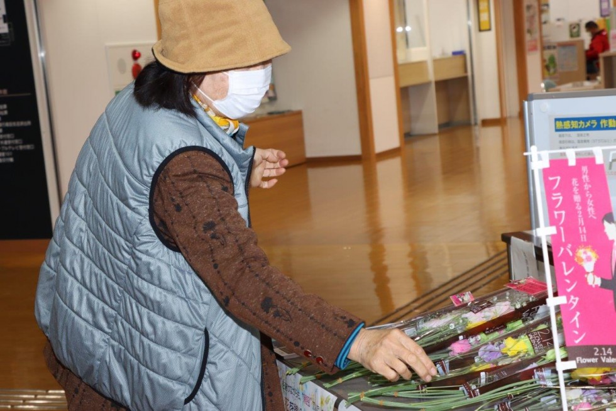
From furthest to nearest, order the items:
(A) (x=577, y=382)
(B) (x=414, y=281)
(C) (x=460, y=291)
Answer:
(B) (x=414, y=281)
(C) (x=460, y=291)
(A) (x=577, y=382)

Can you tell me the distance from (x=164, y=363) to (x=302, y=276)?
141 inches

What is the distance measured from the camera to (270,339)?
1.57 m

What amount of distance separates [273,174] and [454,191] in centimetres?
554

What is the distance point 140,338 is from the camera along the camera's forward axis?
1.33m

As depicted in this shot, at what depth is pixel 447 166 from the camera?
9.02 m

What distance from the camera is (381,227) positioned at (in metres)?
5.99

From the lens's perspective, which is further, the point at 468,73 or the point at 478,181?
the point at 468,73

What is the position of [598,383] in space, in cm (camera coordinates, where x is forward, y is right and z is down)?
(126, 47, 29)

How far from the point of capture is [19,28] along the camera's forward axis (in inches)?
241

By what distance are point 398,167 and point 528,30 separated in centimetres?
749

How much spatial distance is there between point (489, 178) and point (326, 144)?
10.6ft

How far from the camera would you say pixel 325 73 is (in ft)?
34.1

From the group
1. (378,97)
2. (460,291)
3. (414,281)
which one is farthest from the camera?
(378,97)

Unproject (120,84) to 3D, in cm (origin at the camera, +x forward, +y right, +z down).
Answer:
(644, -155, -100)

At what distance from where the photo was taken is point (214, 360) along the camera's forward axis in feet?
4.37

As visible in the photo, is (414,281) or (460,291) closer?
(460,291)

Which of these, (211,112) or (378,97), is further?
(378,97)

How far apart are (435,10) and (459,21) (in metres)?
0.57

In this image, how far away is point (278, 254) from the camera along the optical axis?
215 inches

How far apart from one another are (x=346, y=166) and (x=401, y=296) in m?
5.68

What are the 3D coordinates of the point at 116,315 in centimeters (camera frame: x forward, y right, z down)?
(137, -34, 19)

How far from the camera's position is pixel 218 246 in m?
1.19
